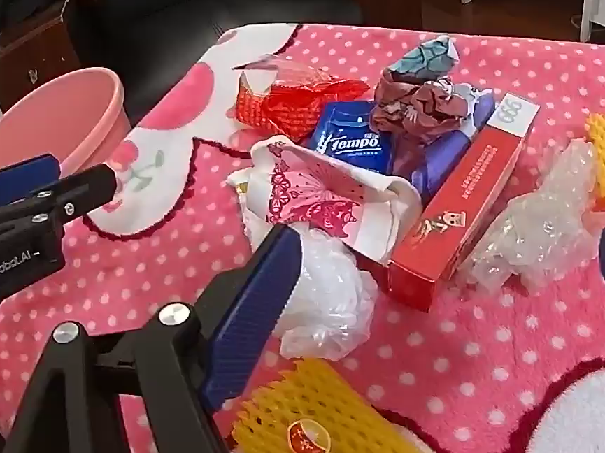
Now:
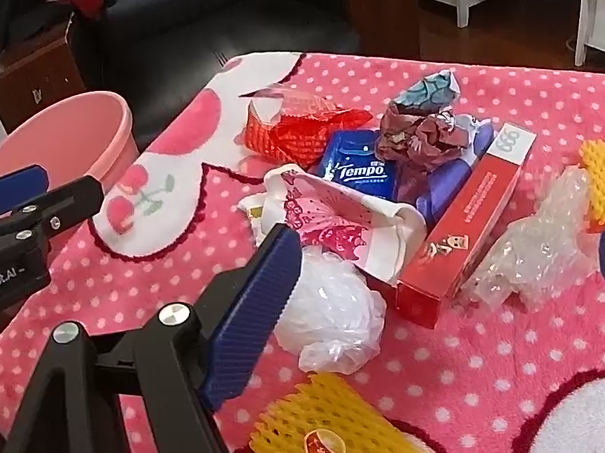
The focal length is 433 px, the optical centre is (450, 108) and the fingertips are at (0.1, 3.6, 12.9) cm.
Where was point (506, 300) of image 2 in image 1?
[505, 282]
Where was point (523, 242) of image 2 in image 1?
[524, 220]
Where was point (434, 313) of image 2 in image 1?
[429, 295]
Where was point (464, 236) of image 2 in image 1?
[461, 213]
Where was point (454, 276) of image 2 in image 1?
[450, 256]
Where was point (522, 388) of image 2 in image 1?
[521, 378]
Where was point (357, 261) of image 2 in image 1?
[346, 239]
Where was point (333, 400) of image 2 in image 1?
[319, 388]
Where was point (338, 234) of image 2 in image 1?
[326, 210]
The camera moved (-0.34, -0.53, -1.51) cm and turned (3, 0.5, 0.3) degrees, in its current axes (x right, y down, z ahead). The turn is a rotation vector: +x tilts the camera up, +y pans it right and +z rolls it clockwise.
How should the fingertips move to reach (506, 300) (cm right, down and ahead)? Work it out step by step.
Match in image 1: (505, 282)
Lens distortion: too large to triangulate
Depth ≈ 22.1 cm
Right of the camera ≈ 3.1 cm
Down from the camera ≈ 10.6 cm
Offset = (right, down, depth) - fingertips = (3.1, 10.6, 22.1) - (0.1, 3.6, 12.9) = (3.0, 7.0, 9.2) cm
Would closing now pinch that exact spot? no
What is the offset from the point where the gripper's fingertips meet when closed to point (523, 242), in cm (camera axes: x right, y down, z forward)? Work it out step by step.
Match in image 1: (524, 220)
Lens distortion: small
With the camera's turn undone = (524, 220) rotated by (-3, -0.5, -0.3) degrees = (522, 244)
Parallax in y = 244 - 242 = 2 px, too small to triangulate
Depth ≈ 21.0 cm
Right of the camera ≈ 3.7 cm
Down from the camera ≈ 6.8 cm
Offset = (right, down, depth) - fingertips = (3.7, 6.8, 21.0) - (0.1, 3.6, 12.9) = (3.6, 3.2, 8.1) cm
Would closing now pinch that exact spot? no
